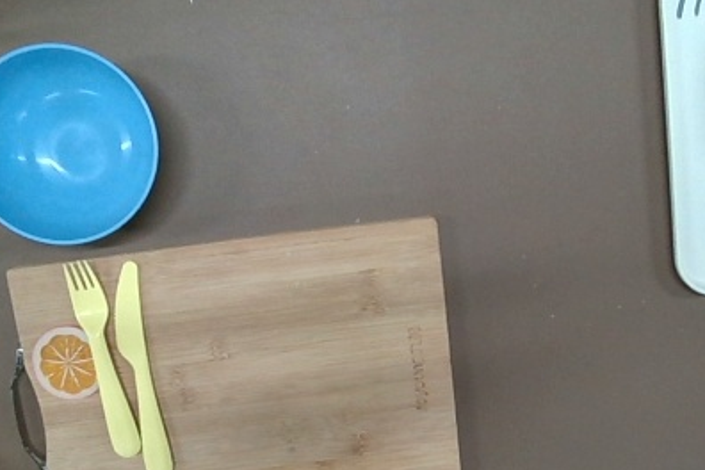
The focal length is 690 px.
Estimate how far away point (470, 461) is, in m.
0.572
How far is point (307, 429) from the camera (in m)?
0.550
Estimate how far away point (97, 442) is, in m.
0.545
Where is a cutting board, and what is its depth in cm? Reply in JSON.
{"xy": [299, 344], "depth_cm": 53.8}
